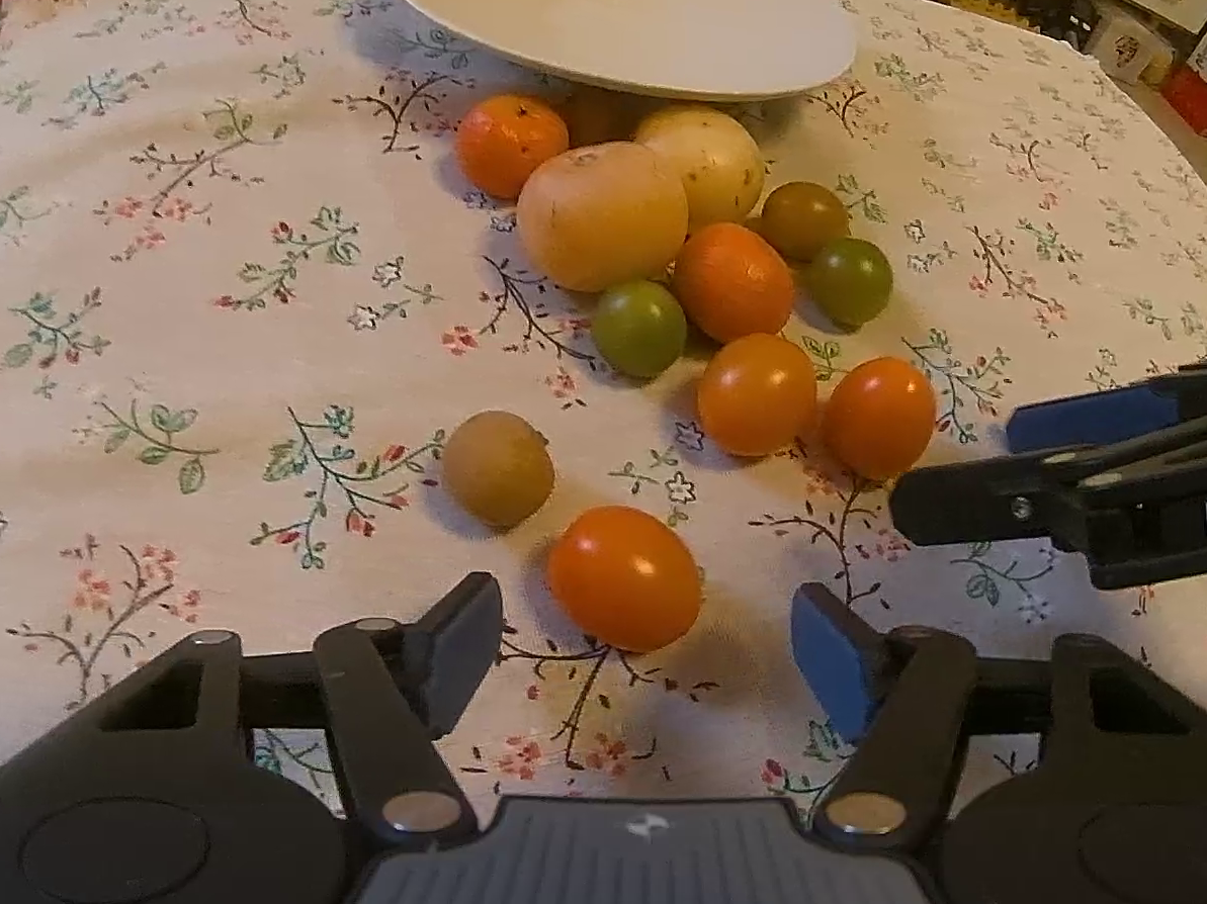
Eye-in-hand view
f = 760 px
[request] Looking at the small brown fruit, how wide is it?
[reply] 27 millimetres
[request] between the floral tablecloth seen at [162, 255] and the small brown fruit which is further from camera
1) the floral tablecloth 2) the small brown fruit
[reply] 1
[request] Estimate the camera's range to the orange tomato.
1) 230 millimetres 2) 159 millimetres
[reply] 2
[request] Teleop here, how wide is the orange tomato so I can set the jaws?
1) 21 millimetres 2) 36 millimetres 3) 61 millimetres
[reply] 2
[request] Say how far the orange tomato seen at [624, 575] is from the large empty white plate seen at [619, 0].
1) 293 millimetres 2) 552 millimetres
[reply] 1
